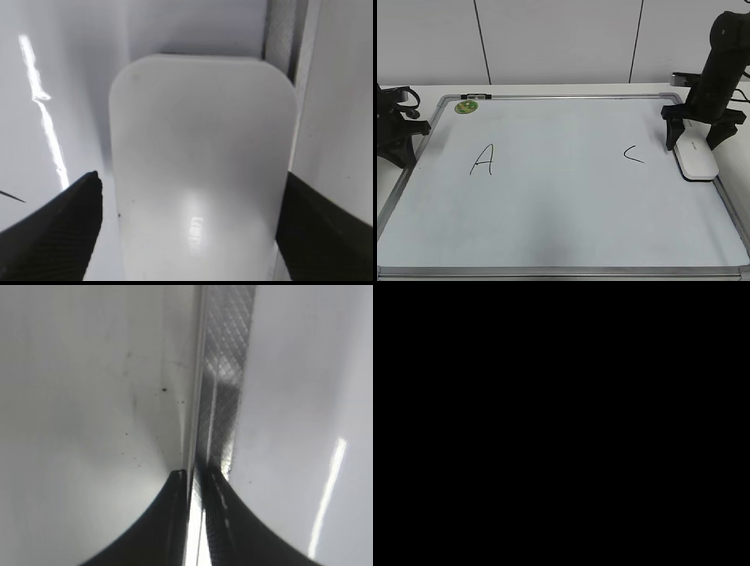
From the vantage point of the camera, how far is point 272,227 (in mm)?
107

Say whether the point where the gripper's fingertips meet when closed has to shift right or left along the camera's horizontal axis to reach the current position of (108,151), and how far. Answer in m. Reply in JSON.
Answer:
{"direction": "left", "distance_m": 0.038}

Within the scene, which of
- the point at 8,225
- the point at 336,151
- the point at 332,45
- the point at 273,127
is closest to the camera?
the point at 273,127

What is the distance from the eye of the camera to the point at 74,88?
12.8 centimetres

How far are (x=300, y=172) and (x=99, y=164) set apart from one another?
0.334 feet

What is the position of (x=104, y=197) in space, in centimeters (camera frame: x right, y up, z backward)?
(-4.5, -3.6, -15.5)

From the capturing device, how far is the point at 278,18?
0.348 ft

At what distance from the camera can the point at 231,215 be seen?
4.17 inches

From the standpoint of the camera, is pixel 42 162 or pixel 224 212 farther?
pixel 42 162

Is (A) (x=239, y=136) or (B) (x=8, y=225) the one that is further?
(B) (x=8, y=225)

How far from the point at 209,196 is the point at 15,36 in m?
0.104

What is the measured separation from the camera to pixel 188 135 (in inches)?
3.74

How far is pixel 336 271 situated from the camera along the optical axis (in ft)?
0.233

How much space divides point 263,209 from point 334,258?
3.3 cm

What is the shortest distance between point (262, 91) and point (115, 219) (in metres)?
0.115

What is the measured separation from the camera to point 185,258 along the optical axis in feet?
0.381

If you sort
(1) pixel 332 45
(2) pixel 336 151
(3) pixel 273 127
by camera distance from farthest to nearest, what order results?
(2) pixel 336 151, (1) pixel 332 45, (3) pixel 273 127

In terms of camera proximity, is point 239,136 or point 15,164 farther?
point 15,164

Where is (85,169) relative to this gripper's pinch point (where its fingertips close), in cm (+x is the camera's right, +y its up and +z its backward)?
(-5.2, 0.5, -2.8)

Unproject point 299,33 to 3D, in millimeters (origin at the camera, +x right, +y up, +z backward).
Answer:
(43, 37, -112)

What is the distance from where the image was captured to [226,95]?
3.55 inches

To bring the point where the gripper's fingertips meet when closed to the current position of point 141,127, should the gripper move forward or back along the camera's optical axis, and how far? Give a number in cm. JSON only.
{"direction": "back", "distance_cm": 2.5}

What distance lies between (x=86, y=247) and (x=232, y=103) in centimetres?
7.3

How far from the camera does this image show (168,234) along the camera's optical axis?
11.2 cm

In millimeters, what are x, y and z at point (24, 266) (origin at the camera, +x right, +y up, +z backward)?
(-37, -31, -65)

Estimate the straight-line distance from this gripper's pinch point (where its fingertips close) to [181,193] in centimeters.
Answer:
1.8

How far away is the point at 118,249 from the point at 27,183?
6.4cm
